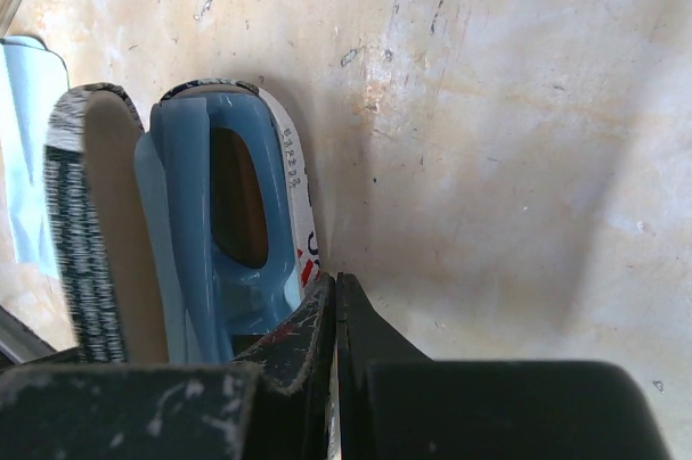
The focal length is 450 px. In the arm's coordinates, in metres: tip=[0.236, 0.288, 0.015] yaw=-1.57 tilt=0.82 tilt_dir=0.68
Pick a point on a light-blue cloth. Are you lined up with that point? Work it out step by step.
Light-blue cloth: at (29, 74)
Where the gripper would land if it went straight down: (345, 276)
Gap right in the picture ≈ -0.184 m
Gap up in the picture ≈ 0.068 m
Picture right, in the arm's axes = (cos(yaw), sin(yaw)) = (cos(-1.57), sin(-1.57)) = (0.001, -1.000)
Picture up, in the arm's axes = (-sin(yaw), cos(yaw)) = (1.000, 0.001)
Move = gap right × picture right + gap up × picture up = -0.184 × (0.001, -1.000) + 0.068 × (1.000, 0.001) = (0.068, 0.184) m
Target = tip + move = (0.236, 0.288) + (0.068, 0.184) = (0.304, 0.472) m
Length of the move = √(0.068² + 0.184²) = 0.196 m
Lined up (within 0.02 m)? 0.196 ≥ 0.02, so no
